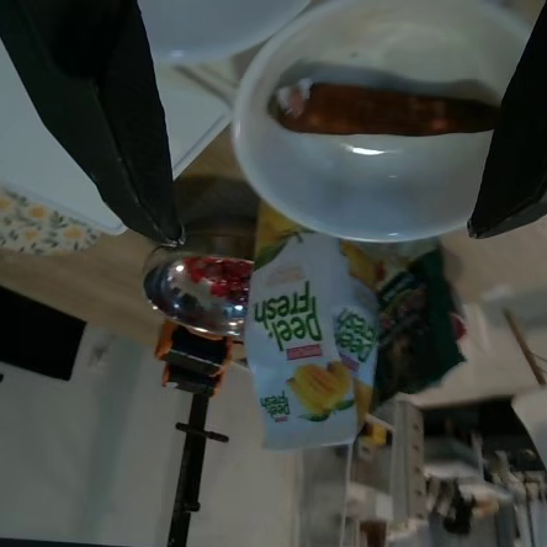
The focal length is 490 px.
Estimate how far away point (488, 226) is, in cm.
9.9
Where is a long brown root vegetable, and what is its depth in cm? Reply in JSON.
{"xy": [308, 107], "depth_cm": 27.0}
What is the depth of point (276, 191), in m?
0.309
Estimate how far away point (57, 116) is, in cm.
6.6
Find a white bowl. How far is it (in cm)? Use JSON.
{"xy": [357, 187], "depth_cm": 32.7}
